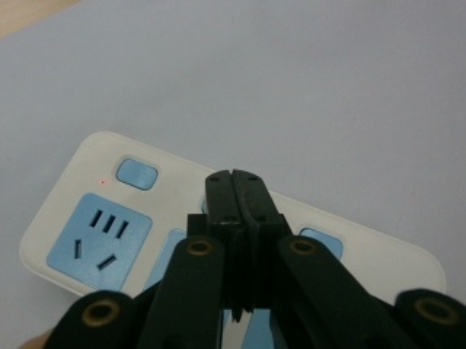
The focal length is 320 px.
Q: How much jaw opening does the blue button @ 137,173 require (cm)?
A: 1.1 cm.
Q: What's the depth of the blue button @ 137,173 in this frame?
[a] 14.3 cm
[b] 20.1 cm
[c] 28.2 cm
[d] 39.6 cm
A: a
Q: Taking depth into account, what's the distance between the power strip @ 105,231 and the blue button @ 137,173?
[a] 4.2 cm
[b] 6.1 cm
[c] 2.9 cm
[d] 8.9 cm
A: c
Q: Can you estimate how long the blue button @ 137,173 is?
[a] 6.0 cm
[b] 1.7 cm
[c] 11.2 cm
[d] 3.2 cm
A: b
